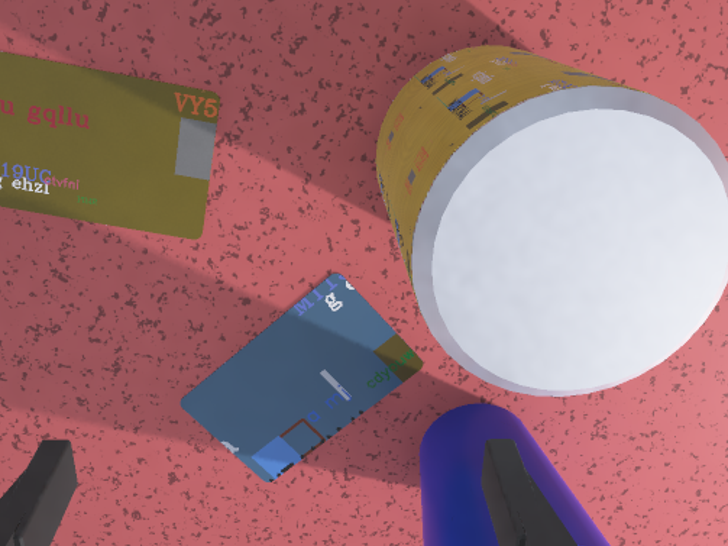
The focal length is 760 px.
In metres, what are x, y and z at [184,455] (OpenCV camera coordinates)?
(-0.075, 0.076, 0.311)

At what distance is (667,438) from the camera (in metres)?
0.322

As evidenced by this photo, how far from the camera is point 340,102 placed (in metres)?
0.264

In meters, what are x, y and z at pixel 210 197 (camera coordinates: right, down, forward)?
(-0.056, -0.027, 0.273)

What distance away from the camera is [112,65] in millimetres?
254

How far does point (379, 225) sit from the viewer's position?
0.281 meters

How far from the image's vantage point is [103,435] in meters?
0.305

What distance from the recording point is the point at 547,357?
17.9cm

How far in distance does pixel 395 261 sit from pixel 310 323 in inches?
1.61

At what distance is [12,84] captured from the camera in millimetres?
253

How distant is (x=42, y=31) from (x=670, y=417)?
0.281 meters

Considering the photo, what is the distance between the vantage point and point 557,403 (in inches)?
12.33

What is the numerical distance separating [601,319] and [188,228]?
0.156 m
